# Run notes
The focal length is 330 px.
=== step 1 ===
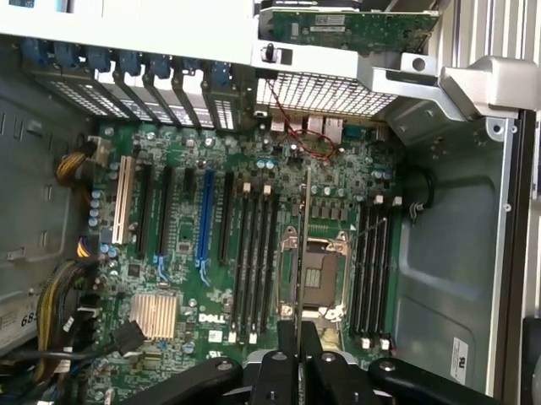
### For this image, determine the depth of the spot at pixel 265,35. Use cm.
The camera is 32.1 cm from the spot at pixel 265,35.

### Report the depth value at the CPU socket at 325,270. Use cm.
About 35.3 cm.

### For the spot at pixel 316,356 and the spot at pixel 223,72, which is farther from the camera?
The spot at pixel 223,72, by depth.

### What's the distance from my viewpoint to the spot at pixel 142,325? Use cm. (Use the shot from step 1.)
It's about 32.8 cm away.

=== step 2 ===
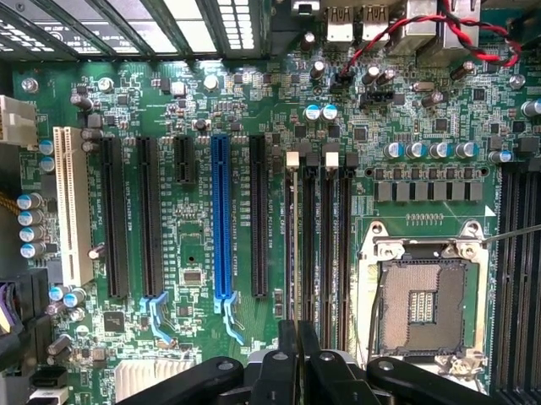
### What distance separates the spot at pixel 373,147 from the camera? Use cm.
Roughly 19.0 cm from the viewpoint.

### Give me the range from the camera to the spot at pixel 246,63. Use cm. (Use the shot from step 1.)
I'd say 19.8 cm.

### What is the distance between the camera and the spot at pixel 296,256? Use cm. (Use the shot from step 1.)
Around 35.1 cm.

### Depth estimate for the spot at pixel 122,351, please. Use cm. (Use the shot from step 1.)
Maybe 27.5 cm.

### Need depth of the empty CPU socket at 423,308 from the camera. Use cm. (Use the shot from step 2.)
Estimated at 19.8 cm.

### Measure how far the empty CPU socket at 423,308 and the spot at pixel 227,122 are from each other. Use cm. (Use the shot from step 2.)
approx 15.9 cm

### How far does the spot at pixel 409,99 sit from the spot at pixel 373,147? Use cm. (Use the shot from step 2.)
It's about 3.4 cm.

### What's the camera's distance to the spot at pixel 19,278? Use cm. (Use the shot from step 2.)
Roughly 17.4 cm from the viewpoint.

